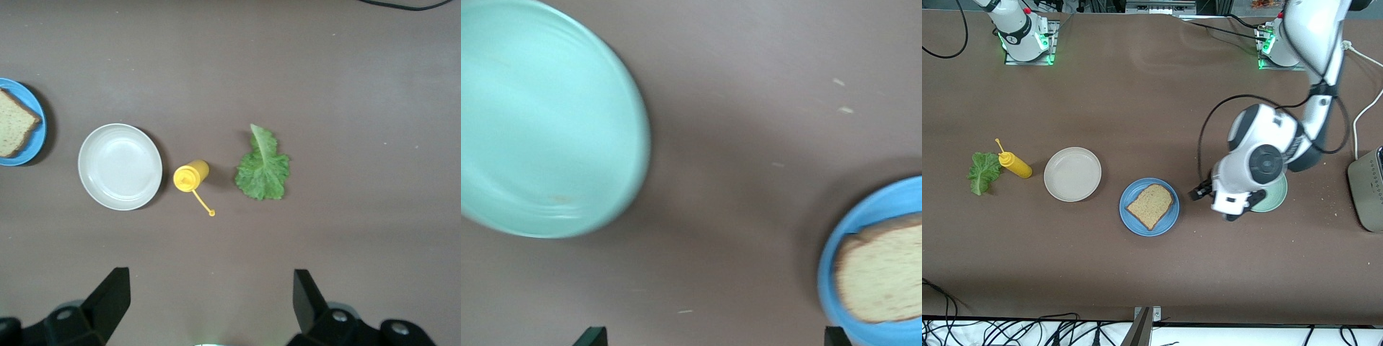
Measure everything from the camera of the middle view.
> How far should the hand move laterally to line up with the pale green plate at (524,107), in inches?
Left: 6.6 inches.
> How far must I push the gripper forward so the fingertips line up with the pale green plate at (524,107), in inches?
5.7 inches.
